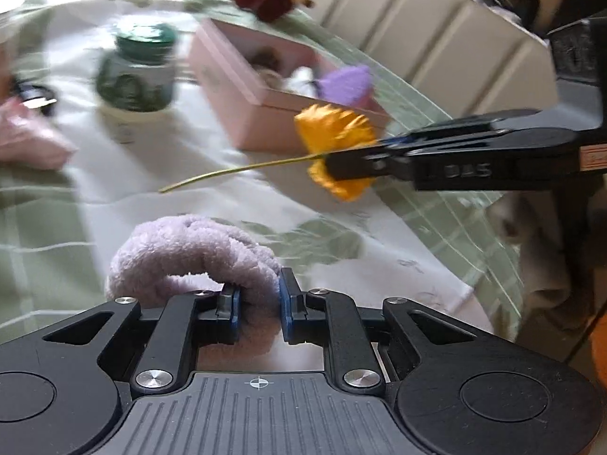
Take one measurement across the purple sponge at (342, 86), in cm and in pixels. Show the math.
True size ~ 7.0 cm
Edge pixels: (317, 86), (373, 86)
Size in the image = 373 - 317 = 56 px
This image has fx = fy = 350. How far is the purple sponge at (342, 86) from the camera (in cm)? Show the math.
Distance = focal length * true size / size in the image = 350 * 7.0 / 56 = 43.8 cm
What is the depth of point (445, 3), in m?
0.73
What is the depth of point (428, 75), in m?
0.79
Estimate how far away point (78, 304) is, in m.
0.16
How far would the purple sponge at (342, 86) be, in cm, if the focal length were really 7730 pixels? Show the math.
Distance = focal length * true size / size in the image = 7730 * 7.0 / 56 = 966.2 cm
